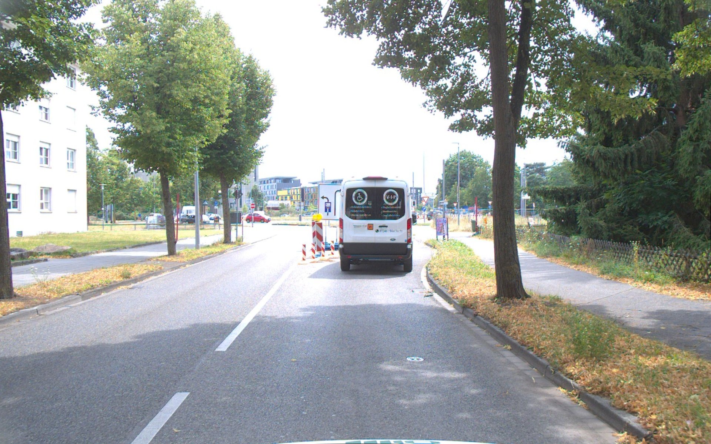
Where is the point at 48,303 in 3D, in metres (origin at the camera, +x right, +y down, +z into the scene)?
(-5.33, 1.38, 10.19)

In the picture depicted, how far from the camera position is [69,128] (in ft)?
134

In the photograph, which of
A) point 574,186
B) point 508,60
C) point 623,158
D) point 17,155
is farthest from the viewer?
point 17,155

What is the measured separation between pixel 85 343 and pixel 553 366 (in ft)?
17.8

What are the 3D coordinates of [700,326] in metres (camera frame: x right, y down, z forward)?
(4.21, 1.28, 7.42)

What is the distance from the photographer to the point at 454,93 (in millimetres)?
10963

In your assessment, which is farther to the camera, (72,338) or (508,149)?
(508,149)

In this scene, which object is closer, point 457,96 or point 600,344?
point 600,344

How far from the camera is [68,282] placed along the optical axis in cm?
1295

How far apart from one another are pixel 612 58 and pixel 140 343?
753 centimetres

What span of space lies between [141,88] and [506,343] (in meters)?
15.6

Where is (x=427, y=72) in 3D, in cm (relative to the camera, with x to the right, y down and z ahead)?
(124, -259, 1110)

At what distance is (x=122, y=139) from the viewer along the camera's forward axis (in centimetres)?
1862

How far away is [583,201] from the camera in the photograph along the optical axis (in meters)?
22.4

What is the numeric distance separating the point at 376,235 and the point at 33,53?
8.62 metres

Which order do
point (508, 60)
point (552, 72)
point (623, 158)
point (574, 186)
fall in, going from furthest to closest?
1. point (574, 186)
2. point (623, 158)
3. point (552, 72)
4. point (508, 60)

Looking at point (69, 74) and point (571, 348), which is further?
point (69, 74)

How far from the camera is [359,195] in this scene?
15.4m

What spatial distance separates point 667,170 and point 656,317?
14.1m

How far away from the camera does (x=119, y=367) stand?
5.99 meters

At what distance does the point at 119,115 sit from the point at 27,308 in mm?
10638

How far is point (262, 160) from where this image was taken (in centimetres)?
3128

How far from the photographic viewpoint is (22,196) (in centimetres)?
3461
